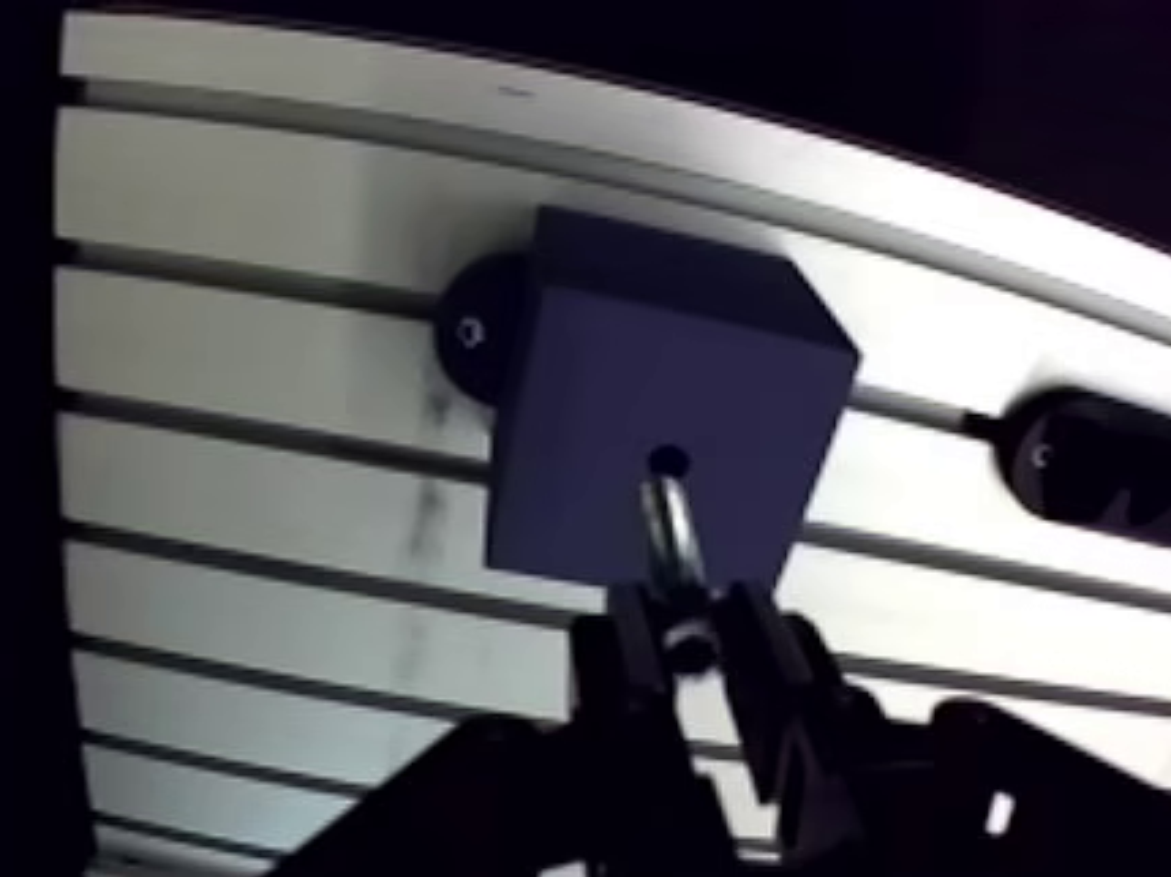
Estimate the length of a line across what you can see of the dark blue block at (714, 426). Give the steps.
Real size ~ 7.6 cm
Edge pixels: (509, 384), (826, 449)
Size in pixels = sqrt((826 - 509)**2 + (449 - 384)**2) = 324 px
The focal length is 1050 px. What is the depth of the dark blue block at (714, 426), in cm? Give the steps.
Depth = focal length * real size / size in pixels = 1050 * 7.6 / 324 = 24.6 cm
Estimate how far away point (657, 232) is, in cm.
27.7
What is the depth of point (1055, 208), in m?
0.27
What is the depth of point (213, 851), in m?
0.43
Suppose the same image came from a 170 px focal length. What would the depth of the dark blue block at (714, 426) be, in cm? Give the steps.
Depth = focal length * real size / size in pixels = 170 * 7.6 / 324 = 4.0 cm
